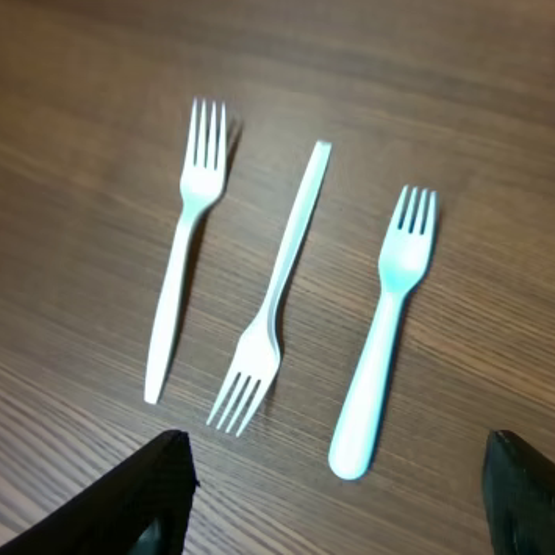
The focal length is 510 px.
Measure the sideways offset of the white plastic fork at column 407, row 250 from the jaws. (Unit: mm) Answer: right 35 mm
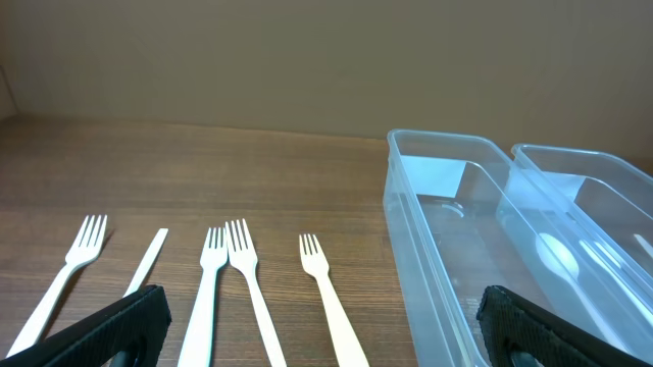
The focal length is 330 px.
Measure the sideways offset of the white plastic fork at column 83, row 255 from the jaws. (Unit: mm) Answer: left 239 mm
